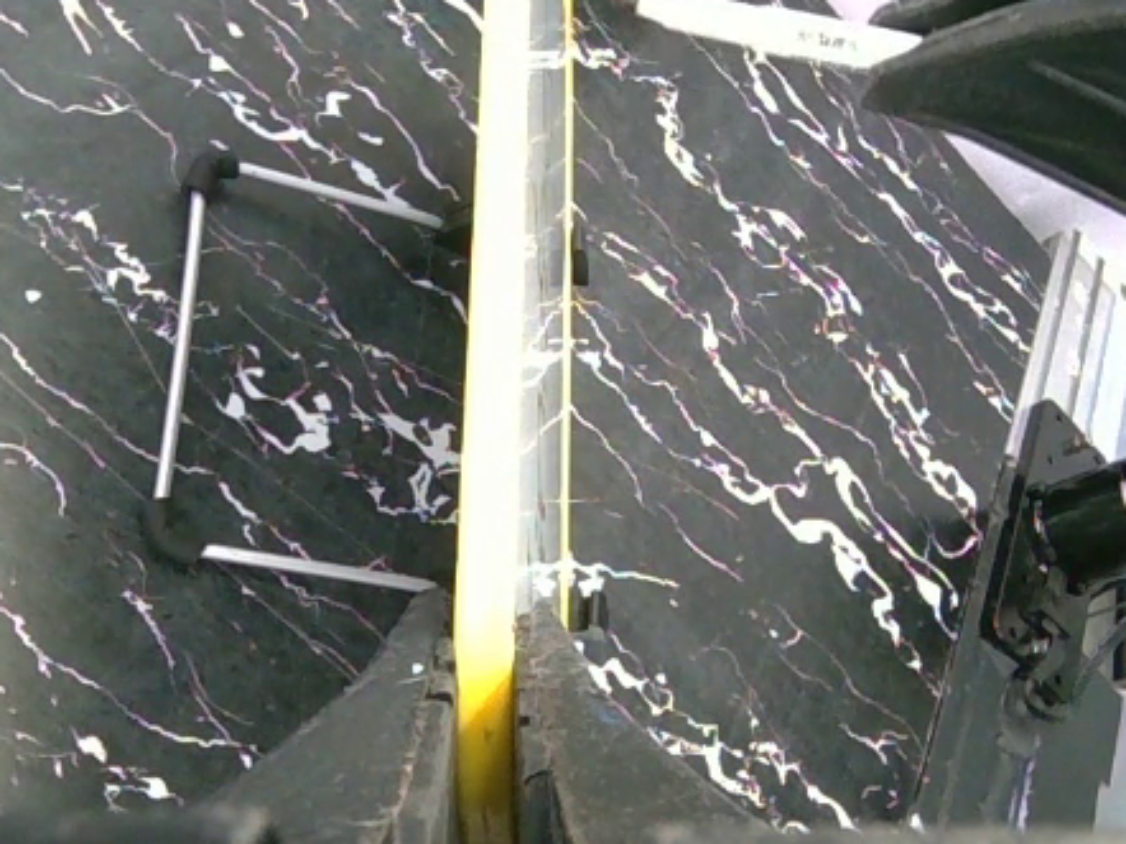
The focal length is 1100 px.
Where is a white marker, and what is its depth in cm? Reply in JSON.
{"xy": [780, 31], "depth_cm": 25.9}
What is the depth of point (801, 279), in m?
0.599
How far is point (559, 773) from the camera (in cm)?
8.6
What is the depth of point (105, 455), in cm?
35.3
